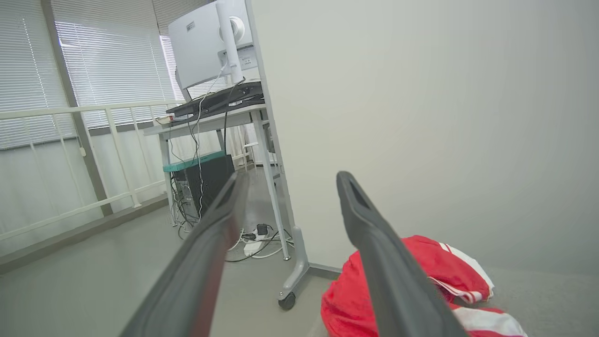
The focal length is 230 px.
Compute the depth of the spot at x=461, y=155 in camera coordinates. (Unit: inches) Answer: about 23.6 inches
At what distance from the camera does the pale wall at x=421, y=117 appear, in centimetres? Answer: about 62.7 centimetres
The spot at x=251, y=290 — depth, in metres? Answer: about 1.036 metres
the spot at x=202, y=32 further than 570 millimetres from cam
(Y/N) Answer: Y
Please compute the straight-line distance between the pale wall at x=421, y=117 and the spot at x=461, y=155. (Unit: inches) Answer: about 5.7 inches
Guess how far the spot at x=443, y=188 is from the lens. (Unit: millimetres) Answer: about 637 millimetres
